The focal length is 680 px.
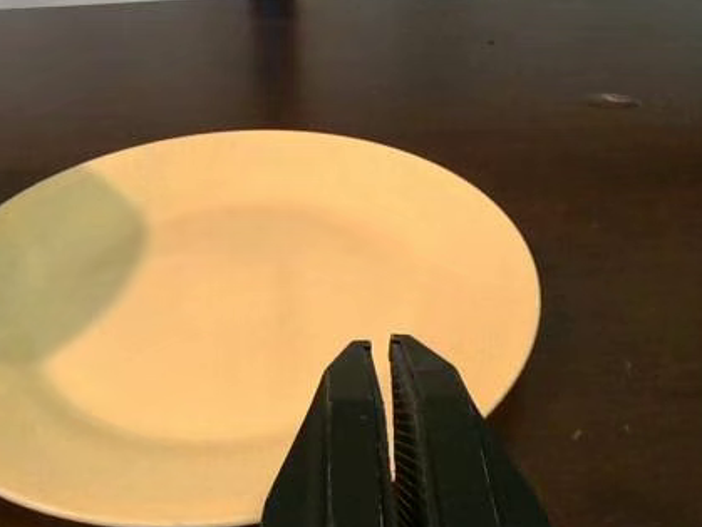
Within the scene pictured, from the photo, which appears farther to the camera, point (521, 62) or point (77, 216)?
point (521, 62)

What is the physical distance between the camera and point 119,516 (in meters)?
0.160

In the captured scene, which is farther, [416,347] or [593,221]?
[593,221]

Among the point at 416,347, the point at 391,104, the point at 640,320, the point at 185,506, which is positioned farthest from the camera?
the point at 391,104

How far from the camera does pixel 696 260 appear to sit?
0.268 m

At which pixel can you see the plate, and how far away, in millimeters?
(215, 315), 242 millimeters

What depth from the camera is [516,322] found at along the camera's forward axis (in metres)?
0.214

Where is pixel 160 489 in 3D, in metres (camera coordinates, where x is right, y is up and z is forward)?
(-0.050, -0.059, 0.172)

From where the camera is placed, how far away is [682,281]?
0.257 metres

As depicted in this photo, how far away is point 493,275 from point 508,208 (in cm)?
8.0

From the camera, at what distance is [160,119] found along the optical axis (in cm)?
39.2

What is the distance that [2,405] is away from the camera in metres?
0.196

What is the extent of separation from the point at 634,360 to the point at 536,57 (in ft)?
0.926

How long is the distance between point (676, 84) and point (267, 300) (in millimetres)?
296

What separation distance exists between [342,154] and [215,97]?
0.492ft

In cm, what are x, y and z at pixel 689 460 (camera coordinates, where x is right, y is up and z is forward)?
(9.4, -5.5, 19.2)

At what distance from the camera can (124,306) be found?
0.244 m

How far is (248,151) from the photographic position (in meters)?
0.307
